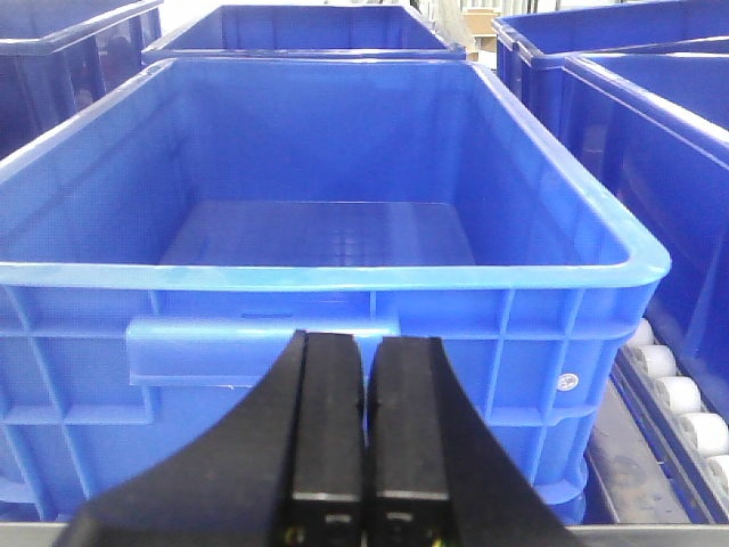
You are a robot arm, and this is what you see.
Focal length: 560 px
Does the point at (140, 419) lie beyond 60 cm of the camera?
nope
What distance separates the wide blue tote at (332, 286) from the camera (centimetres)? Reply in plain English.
Roughly 21.5 cm from the viewpoint.
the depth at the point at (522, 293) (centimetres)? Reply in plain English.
The depth is 22.4 cm.
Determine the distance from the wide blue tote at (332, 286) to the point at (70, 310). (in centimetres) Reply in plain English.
About 10.6 cm.
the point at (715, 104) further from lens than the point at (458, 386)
yep
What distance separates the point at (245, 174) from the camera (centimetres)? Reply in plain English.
Looks like 63.2 cm.
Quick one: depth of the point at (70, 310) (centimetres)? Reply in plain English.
Looks like 22.5 cm.
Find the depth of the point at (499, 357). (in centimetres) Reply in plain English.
It's roughly 23.9 cm from the lens.
